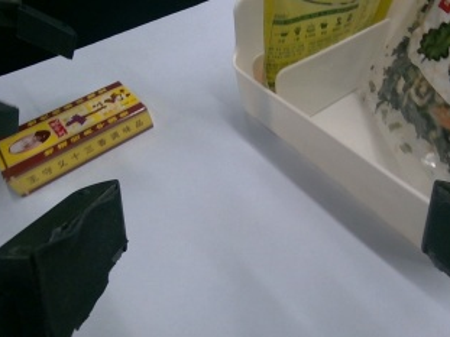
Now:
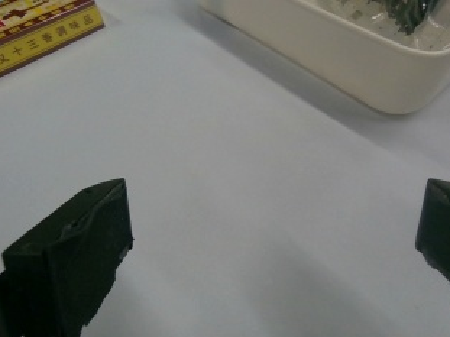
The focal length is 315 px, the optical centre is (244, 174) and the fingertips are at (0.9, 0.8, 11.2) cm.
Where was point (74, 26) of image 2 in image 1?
[126, 130]
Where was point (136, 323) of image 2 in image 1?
out of view
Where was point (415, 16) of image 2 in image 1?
out of view
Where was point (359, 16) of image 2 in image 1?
[408, 151]
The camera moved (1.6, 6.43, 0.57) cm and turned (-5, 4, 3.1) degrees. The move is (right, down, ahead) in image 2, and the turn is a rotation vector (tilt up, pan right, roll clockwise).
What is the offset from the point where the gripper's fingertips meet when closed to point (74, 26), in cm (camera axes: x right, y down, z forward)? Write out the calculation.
In image 1: (126, 130)
Lens distortion: small
Without the rotation = (126, 130) rotated by (5, -4, -3.1) degrees = (95, 107)
Disparity in y = 107 - 26 = 81 px
Pixels from centre = 107 - 174 = -67 px
Depth = (focal length * move down - pixels from centre * move ahead) / disparity = (315 * 6.43 - (-67) * 0.57) / 81 = (2025.45 - (-38.19)) / 81 = 2063.64 / 81 = 25.5 cm
Right of the camera ~ -13.9 cm
Down from the camera ~ -12.1 cm
From the fingertips = (right, down, depth) - fingertips = (-13.9, -12.1, 25.5) - (0.9, 0.8, 11.2) = (-14.8, -12.9, 14.3) cm
Between the fingers? no
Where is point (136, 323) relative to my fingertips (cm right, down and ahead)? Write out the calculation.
In image 1: out of view, so can't triangulate
Depth ~ 13.5 cm
Right of the camera = (x - centre x) * depth / focal length = (136 - 244) * 13.5 / 315 = -4.6 cm
Down from the camera = (y - centre y) * depth / focal length = (323 - 174) * 13.5 / 315 = 6.4 cm
From the fingertips = (right, down, depth) - fingertips = (-4.6, 6.4, 13.5) - (0.9, 0.8, 11.2) = (-5.5, 5.6, 2.3) cm
Between the fingers? no
